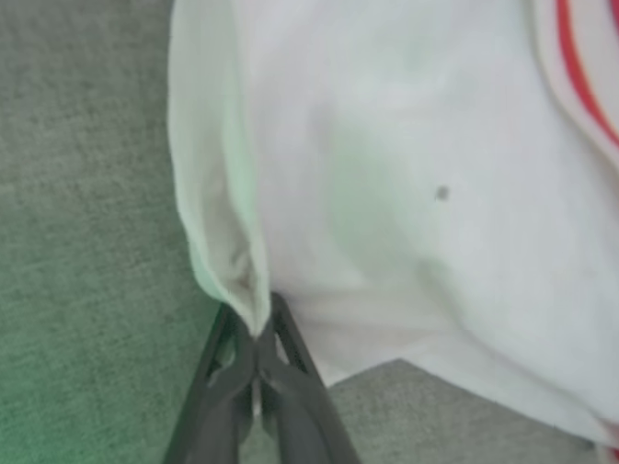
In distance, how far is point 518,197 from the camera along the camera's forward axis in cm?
11.2

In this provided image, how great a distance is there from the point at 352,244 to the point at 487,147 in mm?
38

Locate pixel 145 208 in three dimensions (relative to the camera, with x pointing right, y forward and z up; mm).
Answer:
(-31, 82, 4)

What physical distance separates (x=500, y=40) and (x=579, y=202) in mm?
45

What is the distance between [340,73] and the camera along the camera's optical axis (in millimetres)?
91

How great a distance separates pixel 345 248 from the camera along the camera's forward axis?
3.90 inches

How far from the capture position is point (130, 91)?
7.6 centimetres

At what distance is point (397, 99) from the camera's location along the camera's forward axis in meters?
0.096

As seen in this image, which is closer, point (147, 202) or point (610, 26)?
point (147, 202)

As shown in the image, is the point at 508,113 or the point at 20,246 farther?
the point at 508,113

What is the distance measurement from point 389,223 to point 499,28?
0.157 feet

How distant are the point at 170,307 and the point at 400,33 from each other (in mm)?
72

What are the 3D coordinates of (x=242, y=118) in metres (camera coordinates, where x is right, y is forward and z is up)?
(-0.013, 0.084, 0.021)

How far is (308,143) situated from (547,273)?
0.066m

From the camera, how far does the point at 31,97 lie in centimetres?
6.8

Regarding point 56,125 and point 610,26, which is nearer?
point 56,125

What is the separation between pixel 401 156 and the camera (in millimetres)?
98

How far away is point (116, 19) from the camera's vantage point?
71mm

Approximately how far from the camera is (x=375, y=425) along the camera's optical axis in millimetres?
109

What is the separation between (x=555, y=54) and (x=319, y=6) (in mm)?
56

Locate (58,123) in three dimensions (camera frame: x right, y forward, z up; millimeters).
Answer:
(-41, 71, 18)
